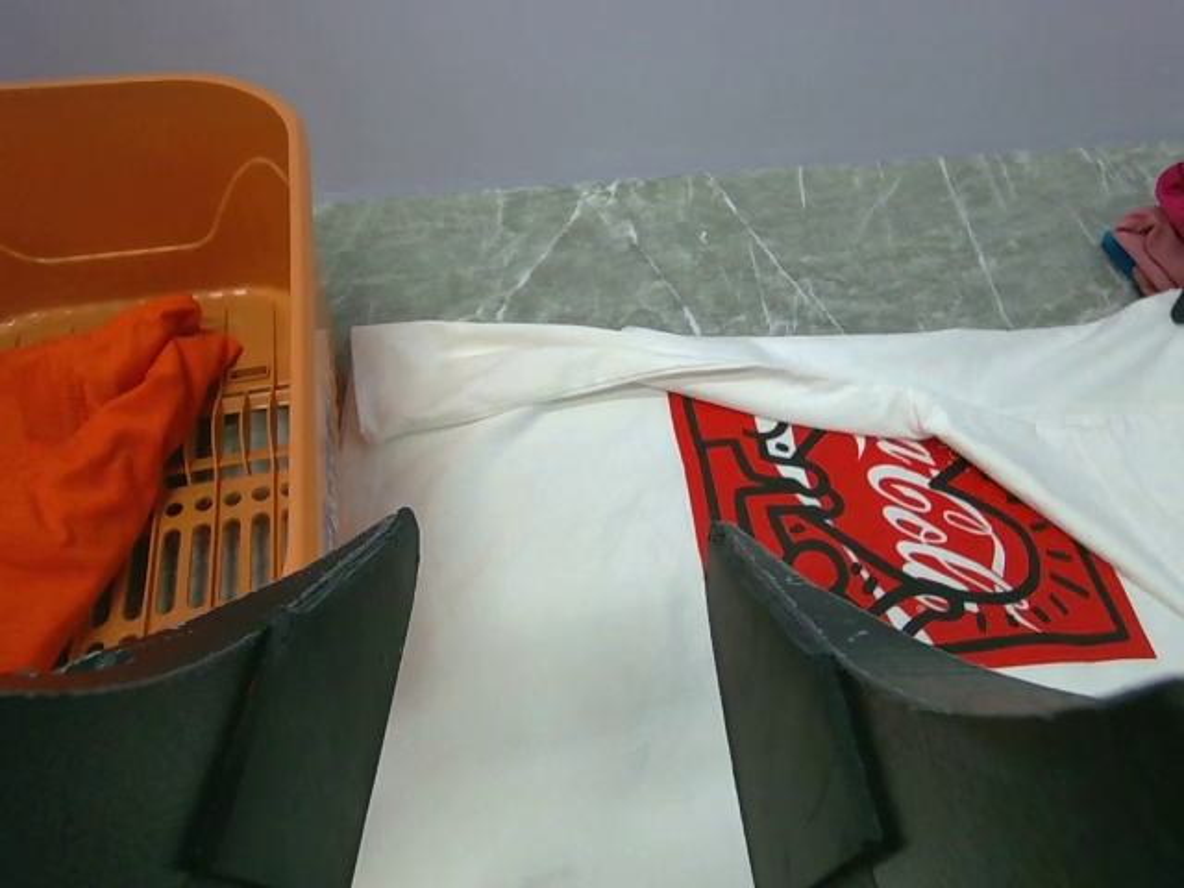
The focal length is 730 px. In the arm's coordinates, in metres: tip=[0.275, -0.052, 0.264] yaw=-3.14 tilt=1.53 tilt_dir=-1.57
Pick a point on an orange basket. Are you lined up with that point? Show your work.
Orange basket: pixel (145, 189)
Going straight down, the gripper lands at: (543, 798)
Offset right in the image ≈ -0.259 m
Offset up in the image ≈ 0.305 m
Image right, in the arm's axes = (cos(yaw), sin(yaw)) = (cos(-3.14), sin(-3.14)) = (-1.000, -0.002)
Image up, in the arm's axes = (-sin(yaw), cos(yaw)) = (0.002, -1.000)
Move = offset right · image right + offset up · image up = -0.259 · (-1.000, -0.002) + 0.305 · (0.002, -1.000) = (0.260, -0.304) m
New position = tip + move = (0.275, -0.052) + (0.260, -0.304) = (0.535, -0.356) m
Distance to move = √(0.260² + (-0.304)²) = 0.400 m
Lined up (within 0.02 m)? 0.400 ≥ 0.02, so no
